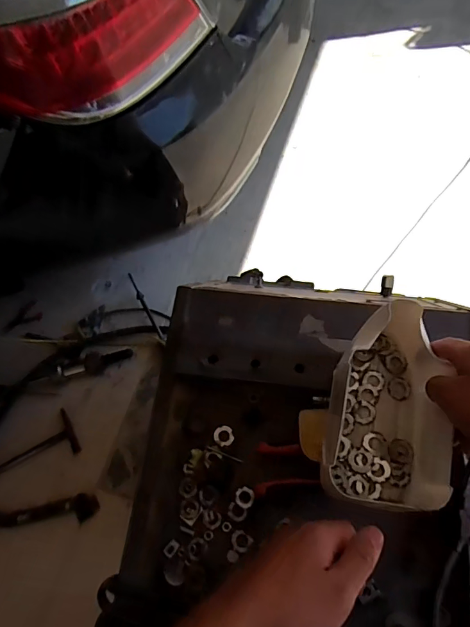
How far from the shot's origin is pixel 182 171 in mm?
1214

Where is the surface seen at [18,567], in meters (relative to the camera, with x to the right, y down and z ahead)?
(-0.690, 0.809, 1.288)

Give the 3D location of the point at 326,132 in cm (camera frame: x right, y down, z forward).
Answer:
(40.5, -80.1, 185.1)

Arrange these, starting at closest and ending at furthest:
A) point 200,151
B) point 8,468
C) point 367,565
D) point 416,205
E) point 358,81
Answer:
point 367,565 → point 200,151 → point 8,468 → point 416,205 → point 358,81

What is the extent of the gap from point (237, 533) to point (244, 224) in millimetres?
1370

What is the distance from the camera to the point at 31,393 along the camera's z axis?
139.8 cm

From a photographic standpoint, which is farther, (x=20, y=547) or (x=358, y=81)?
(x=358, y=81)

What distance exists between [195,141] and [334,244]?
0.722 metres

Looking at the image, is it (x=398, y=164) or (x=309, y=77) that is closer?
(x=398, y=164)

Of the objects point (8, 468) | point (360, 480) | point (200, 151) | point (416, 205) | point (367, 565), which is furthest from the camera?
point (416, 205)

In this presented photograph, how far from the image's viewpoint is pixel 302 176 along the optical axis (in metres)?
1.759

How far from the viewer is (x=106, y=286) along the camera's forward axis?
1.602 metres

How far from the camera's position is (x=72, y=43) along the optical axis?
2.477 feet

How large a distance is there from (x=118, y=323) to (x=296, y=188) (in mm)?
910

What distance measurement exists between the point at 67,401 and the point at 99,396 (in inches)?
4.12

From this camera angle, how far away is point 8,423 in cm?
137.8

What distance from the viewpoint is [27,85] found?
0.764 m

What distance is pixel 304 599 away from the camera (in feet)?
0.793

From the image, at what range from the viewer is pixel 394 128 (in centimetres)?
187.8

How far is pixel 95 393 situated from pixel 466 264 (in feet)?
6.019

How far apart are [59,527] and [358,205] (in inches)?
63.78

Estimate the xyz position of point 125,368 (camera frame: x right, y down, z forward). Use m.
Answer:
(-0.392, 0.198, 1.468)

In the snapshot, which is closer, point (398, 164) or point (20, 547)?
point (20, 547)
